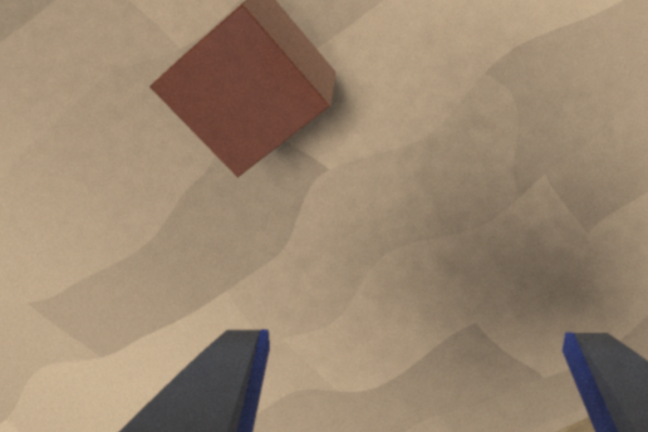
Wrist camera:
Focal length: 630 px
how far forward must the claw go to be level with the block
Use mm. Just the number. 103
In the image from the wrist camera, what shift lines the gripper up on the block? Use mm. 49 left, then 19 up
